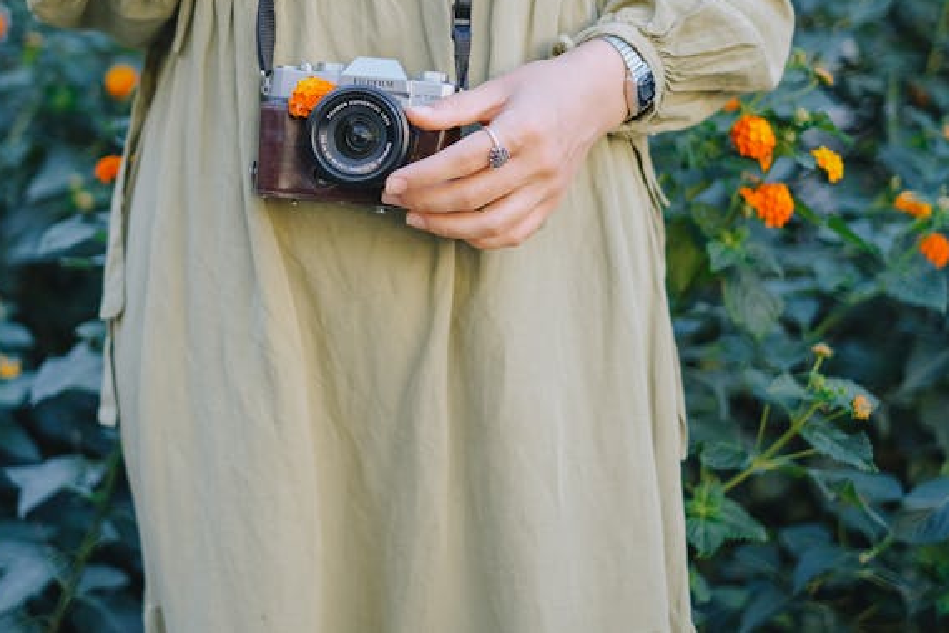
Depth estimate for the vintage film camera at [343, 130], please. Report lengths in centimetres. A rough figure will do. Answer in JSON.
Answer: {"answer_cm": 97}
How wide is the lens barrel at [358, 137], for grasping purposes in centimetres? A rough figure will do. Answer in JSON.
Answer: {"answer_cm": 6}
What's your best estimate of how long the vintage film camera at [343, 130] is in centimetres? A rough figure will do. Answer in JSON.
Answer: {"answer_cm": 12}
